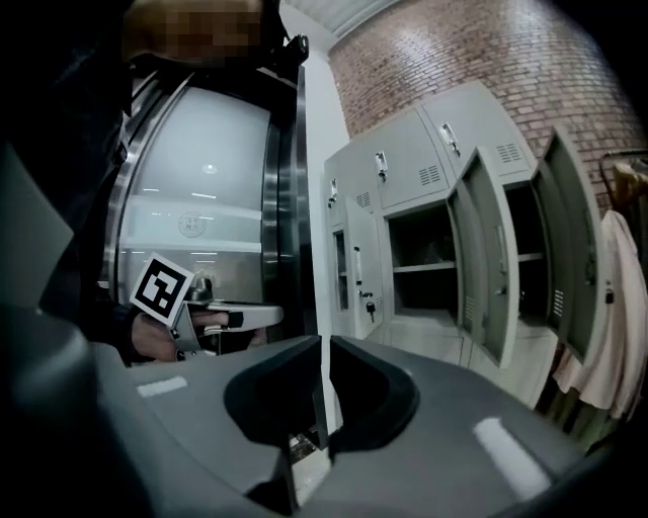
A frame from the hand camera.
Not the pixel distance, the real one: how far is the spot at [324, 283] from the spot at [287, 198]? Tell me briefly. 498 millimetres or so.
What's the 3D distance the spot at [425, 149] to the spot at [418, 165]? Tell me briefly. Best guess: 72 millimetres.
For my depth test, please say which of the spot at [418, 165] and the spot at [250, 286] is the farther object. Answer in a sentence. The spot at [250, 286] is the more distant one.
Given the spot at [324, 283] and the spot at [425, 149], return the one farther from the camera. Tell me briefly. the spot at [324, 283]
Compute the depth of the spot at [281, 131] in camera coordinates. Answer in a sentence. The spot at [281, 131] sits about 897 millimetres away.
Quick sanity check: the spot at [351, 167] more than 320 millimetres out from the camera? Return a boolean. true
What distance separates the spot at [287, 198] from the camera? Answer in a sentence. That's 785 millimetres.
